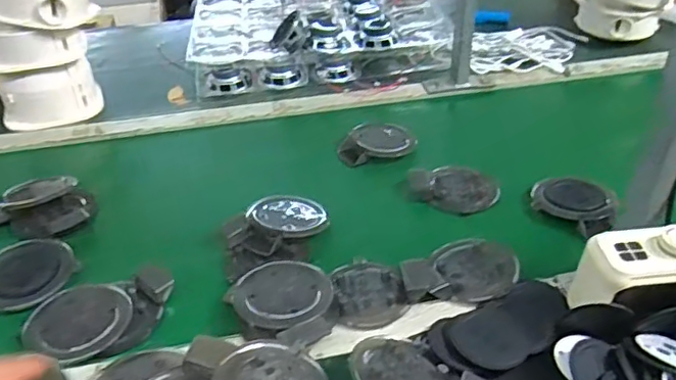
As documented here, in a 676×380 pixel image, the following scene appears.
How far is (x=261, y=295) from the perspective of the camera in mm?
518

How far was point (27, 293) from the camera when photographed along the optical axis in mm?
538

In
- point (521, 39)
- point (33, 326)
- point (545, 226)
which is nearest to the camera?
point (33, 326)

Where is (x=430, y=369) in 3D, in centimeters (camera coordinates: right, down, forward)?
(7.3, 14.2, 45.7)

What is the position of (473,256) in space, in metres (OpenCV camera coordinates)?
(0.135, 0.067, 0.573)

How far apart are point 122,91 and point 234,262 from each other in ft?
1.536

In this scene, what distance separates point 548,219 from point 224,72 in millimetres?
532

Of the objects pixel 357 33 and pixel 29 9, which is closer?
pixel 29 9

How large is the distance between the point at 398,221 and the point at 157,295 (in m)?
0.268

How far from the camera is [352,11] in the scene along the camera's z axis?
3.427ft

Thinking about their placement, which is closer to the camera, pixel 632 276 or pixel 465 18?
pixel 632 276

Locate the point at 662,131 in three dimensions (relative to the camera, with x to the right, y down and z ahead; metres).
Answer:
(0.252, -0.046, 0.447)

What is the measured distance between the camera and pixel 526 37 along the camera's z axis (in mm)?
1015

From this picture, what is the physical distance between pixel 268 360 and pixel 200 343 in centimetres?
5.3

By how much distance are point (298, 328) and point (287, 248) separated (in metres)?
0.126

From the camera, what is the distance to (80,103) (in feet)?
2.727

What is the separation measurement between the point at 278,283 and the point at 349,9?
67.5 cm

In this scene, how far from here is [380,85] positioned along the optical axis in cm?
88.8

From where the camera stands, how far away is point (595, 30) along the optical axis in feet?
3.321

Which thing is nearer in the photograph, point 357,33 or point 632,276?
point 632,276

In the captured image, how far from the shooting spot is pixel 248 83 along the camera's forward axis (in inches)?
35.47

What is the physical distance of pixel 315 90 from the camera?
882 millimetres

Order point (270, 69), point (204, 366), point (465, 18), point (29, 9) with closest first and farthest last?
point (204, 366)
point (29, 9)
point (465, 18)
point (270, 69)
